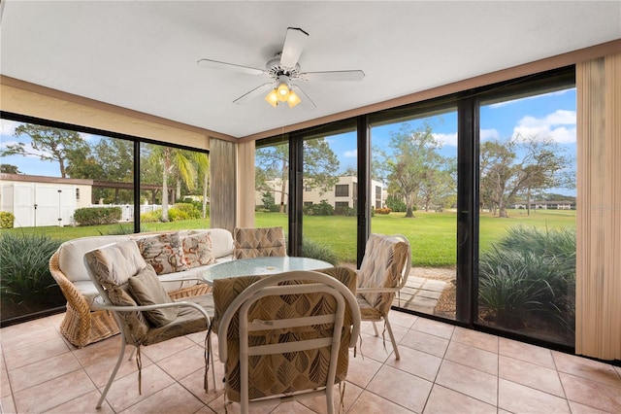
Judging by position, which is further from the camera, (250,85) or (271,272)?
(250,85)

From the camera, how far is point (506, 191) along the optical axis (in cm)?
249

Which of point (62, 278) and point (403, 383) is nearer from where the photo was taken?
point (403, 383)

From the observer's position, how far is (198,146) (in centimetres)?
429

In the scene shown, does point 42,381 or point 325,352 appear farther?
point 42,381

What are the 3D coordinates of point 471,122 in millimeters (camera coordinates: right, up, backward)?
(1577, 824, -2623)

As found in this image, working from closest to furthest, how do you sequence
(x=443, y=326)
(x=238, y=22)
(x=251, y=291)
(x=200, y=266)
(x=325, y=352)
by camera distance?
(x=251, y=291), (x=325, y=352), (x=238, y=22), (x=443, y=326), (x=200, y=266)

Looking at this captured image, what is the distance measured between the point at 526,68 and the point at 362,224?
2.12m

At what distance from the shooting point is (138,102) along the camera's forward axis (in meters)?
3.06

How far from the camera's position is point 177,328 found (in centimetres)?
164

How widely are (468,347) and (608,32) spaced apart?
252cm

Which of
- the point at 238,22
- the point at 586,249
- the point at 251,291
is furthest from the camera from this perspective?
the point at 586,249

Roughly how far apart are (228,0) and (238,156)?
132 inches

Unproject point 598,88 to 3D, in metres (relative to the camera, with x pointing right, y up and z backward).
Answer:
(2.19, 0.90, -2.03)

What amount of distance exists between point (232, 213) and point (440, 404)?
390 centimetres

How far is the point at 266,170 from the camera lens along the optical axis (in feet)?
14.8

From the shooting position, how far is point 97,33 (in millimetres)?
1860

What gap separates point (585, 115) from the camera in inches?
81.6

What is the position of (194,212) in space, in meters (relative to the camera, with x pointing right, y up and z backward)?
(-1.84, -0.08, -4.23)

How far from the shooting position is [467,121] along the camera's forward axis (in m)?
2.64

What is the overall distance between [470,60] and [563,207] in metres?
1.46

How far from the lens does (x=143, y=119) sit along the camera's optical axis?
11.2 ft

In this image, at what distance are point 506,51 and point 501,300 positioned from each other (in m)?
2.13
